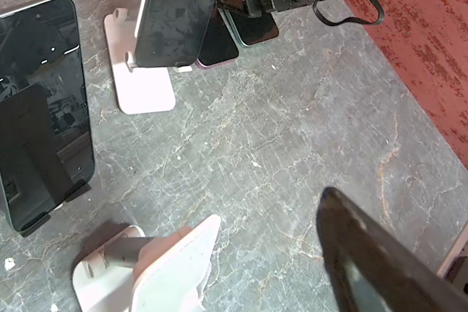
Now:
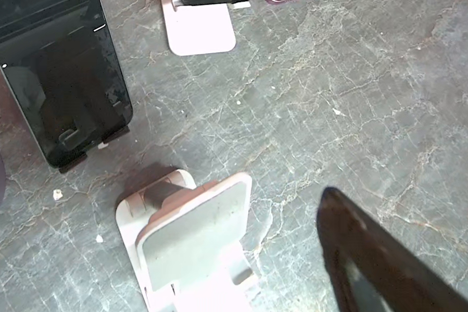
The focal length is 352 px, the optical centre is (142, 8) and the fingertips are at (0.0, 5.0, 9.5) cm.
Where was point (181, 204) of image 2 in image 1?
[170, 247]
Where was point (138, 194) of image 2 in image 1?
[96, 253]
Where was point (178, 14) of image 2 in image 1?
[131, 75]
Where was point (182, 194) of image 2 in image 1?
[160, 240]
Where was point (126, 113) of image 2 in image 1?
[89, 170]
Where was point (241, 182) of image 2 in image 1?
[214, 222]
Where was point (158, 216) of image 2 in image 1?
[147, 261]
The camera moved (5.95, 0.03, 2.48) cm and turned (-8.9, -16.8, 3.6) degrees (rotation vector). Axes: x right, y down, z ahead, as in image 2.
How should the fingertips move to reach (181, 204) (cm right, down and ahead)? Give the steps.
In image 1: (170, 247)
Lens distortion: small
Without the rotation = (170, 247) rotated by (8.9, 16.8, -3.6) degrees = (286, 182)
Parallax in x = 286 - 181 = 105 px
Pixels from centre = 286 - 142 = 144 px
Depth = (focal length * move right - pixels from centre * move ahead) / parallax = (352 * 5.95 - 144 * 2.48) / 105 = (2094.4 - 357.12) / 105 = 1737.28 / 105 = 16.5 cm
Right of the camera ~ 1.8 cm
Down from the camera ~ 8.7 cm
From the fingertips = (right, down, depth) - fingertips = (1.8, 8.7, 16.5) - (0.0, 5.0, 9.5) = (1.8, 3.7, 7.0) cm
Is that point where the fingertips would close? no
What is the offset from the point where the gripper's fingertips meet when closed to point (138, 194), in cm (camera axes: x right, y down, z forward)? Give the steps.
In image 1: (96, 253)
Lens distortion: small
Without the rotation = (96, 253) rotated by (8.9, 16.8, -3.6) degrees = (212, 180)
Parallax in x = 212 - 138 = 74 px
Pixels from centre = 212 - 142 = 70 px
Depth = (focal length * move right - pixels from centre * move ahead) / parallax = (352 * 5.95 - 70 * 2.48) / 74 = (2094.4 - 173.6) / 74 = 1920.8 / 74 = 26.0 cm
Right of the camera ~ -0.3 cm
Down from the camera ~ 12.9 cm
From the fingertips = (right, down, depth) - fingertips = (-0.3, 12.9, 26.0) - (0.0, 5.0, 9.5) = (-0.3, 7.9, 16.5) cm
Is that point where the fingertips would close? no
